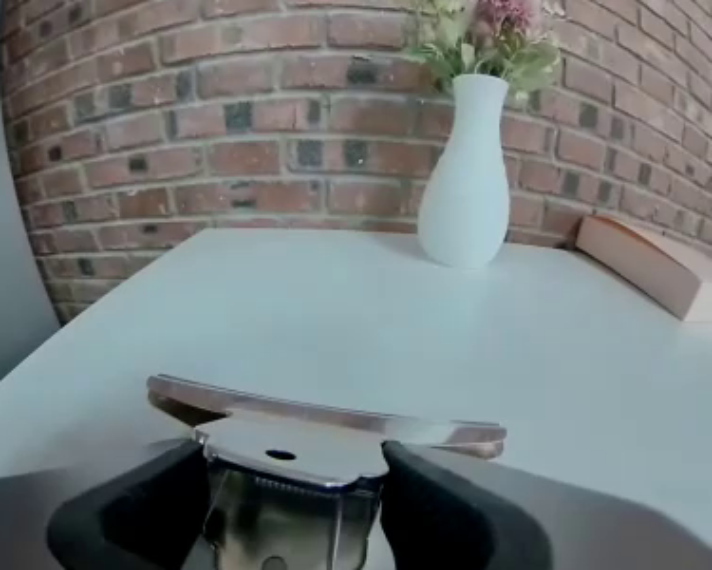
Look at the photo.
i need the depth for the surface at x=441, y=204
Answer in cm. 33.3
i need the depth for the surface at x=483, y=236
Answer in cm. 33.3
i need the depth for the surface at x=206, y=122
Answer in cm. 36.9
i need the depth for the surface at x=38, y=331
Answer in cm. 35.1
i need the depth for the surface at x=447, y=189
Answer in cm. 32.5
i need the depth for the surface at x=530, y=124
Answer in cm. 41.5
